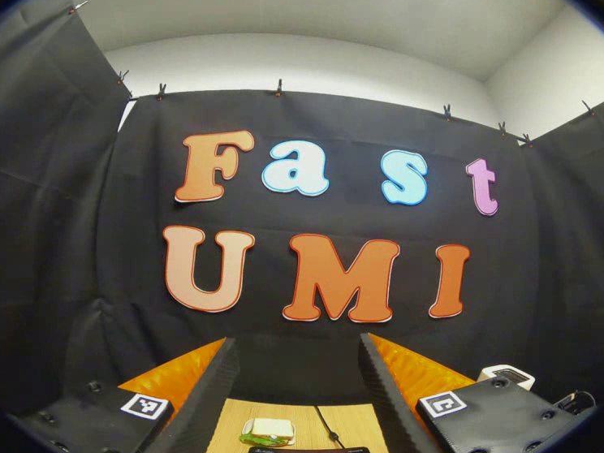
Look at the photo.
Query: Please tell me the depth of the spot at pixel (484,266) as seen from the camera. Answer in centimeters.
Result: It's roughly 78.9 centimeters from the lens.
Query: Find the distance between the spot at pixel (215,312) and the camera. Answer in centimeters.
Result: I'd estimate 73.5 centimeters.
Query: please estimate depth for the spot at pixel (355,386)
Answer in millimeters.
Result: Around 713 millimeters.
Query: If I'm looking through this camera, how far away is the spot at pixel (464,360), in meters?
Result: Roughly 0.725 meters from the viewpoint.
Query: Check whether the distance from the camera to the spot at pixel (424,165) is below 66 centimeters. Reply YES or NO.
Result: NO
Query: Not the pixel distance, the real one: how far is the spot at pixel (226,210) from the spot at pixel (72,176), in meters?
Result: Estimated: 0.590 meters.
